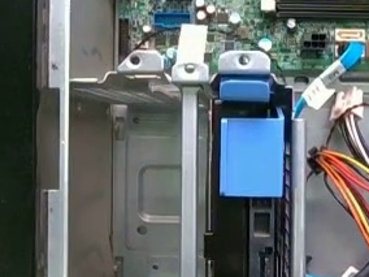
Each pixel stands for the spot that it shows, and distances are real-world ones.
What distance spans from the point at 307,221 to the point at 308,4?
0.132 m

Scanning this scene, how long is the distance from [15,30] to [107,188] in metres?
0.166

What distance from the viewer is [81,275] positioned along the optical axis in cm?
25.0

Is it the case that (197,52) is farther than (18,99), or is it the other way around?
(197,52)

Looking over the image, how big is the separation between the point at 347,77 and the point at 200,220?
0.172 metres

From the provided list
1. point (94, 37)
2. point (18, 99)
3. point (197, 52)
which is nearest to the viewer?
point (18, 99)

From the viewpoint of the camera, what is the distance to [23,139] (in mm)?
161

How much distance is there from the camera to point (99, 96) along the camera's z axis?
0.249 metres

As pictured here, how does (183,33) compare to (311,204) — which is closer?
(183,33)

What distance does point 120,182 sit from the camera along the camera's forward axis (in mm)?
331

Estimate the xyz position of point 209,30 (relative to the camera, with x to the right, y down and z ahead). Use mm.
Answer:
(16, -65, 308)

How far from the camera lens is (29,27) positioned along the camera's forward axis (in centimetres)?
16.0

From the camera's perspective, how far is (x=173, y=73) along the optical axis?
0.556 ft

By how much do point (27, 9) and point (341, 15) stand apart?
0.643 feet

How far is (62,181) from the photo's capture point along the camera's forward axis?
0.166 meters

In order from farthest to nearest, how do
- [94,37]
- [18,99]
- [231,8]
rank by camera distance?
[231,8], [94,37], [18,99]

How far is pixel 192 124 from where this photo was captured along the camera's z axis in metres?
0.174

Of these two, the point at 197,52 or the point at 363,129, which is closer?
the point at 197,52

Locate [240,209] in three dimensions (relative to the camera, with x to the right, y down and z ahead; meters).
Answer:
(0.019, 0.024, 0.173)

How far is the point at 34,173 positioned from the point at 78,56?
0.107 m

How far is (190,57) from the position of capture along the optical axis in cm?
24.8

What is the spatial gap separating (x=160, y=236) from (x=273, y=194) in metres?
0.171

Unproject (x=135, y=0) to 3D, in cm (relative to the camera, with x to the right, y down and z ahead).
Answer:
(-2.9, -8.3, 31.3)
